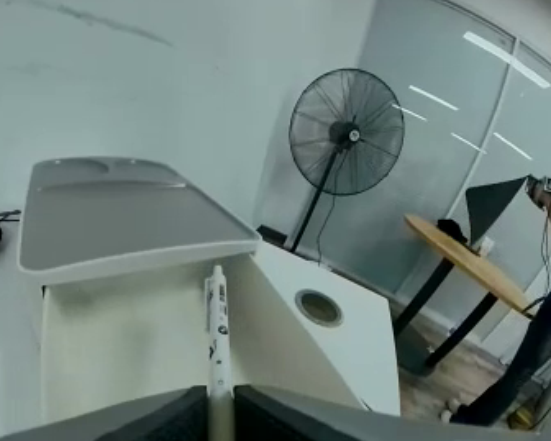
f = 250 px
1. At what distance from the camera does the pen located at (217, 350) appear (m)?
0.11 m
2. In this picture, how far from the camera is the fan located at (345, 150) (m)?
1.69 m
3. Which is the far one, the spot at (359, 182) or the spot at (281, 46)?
The spot at (359, 182)
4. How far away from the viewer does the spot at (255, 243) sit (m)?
0.23 m
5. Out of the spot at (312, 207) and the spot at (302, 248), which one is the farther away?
The spot at (302, 248)
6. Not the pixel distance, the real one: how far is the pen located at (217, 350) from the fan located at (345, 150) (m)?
1.74 m
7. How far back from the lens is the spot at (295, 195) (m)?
2.21 m
